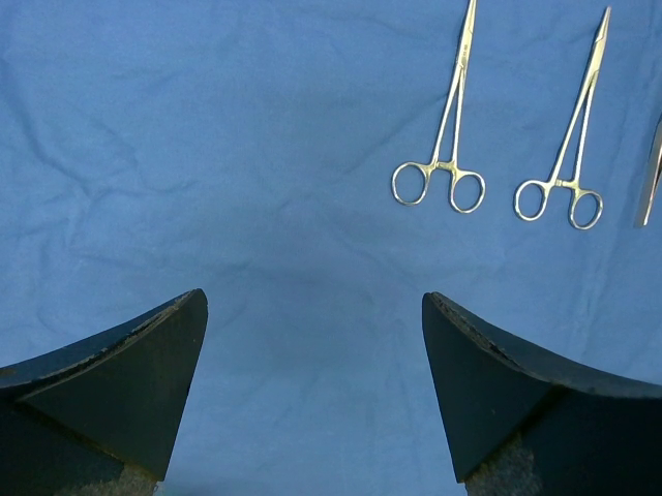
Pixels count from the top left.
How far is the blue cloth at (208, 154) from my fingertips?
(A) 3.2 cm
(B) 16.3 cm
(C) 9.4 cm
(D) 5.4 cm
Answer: B
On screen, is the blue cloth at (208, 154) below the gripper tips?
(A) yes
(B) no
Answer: B
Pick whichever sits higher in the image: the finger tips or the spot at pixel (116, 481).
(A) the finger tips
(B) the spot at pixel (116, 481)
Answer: A
